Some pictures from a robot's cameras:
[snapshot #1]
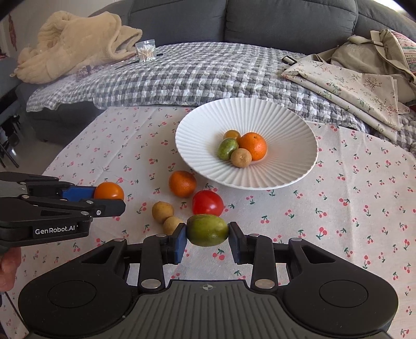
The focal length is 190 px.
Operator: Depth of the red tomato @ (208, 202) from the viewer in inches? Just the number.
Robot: 8.8
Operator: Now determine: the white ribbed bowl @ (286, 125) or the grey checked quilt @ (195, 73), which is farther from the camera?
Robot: grey checked quilt
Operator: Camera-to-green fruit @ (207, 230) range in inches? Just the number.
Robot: 5.1
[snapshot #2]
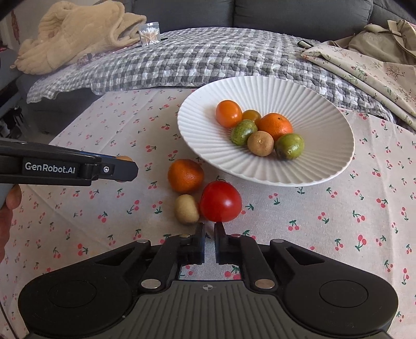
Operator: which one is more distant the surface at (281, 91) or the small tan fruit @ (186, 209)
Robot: surface at (281, 91)
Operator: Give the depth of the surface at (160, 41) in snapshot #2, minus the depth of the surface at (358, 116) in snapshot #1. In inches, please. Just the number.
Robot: 8.4
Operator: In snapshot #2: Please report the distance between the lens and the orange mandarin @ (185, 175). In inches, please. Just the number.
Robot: 7.3
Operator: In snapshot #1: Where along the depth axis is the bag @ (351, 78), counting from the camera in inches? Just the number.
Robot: 14.6
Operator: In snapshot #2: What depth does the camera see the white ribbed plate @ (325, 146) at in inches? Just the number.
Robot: 7.6
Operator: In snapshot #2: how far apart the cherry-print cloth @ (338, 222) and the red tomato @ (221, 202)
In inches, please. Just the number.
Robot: 4.8
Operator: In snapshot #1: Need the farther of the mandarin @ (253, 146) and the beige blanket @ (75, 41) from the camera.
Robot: beige blanket
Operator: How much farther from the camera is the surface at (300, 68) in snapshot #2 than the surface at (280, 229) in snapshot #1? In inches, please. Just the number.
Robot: 2.8
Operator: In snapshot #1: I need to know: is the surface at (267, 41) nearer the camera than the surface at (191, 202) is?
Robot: No.
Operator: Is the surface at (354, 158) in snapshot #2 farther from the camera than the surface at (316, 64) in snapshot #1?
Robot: No.
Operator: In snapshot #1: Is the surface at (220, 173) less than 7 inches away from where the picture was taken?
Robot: No.
